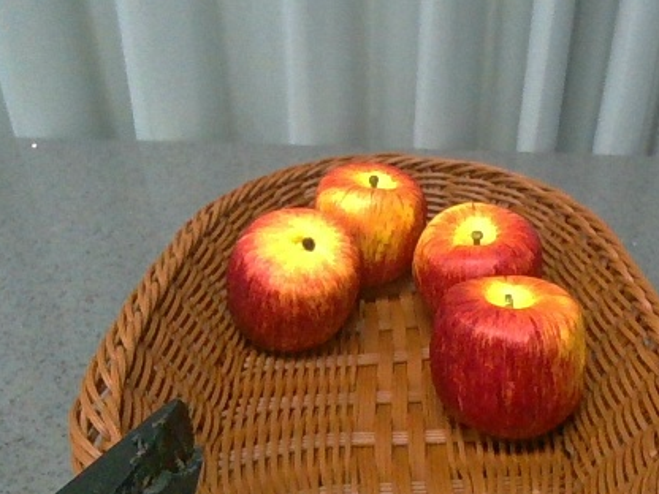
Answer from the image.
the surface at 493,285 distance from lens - 27 cm
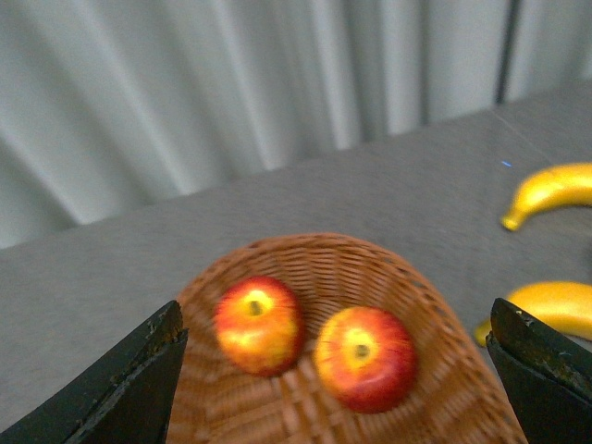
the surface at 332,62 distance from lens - 46 cm
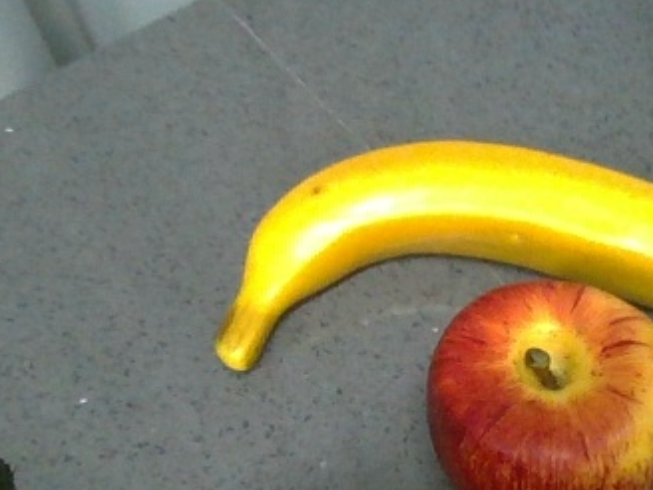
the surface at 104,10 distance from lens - 44 cm
